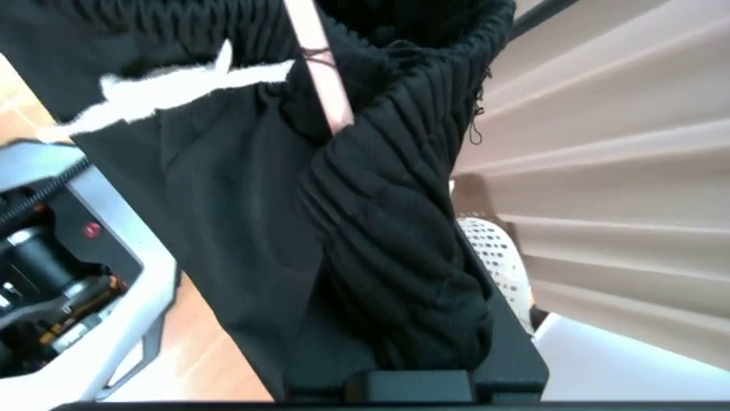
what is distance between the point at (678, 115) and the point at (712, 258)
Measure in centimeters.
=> I get 30.2 cm.
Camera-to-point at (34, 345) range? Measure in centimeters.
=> Around 85.1 cm.
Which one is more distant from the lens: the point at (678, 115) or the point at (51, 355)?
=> The point at (51, 355) is the more distant one.
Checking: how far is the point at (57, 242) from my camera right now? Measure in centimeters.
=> About 81.4 cm from the camera.
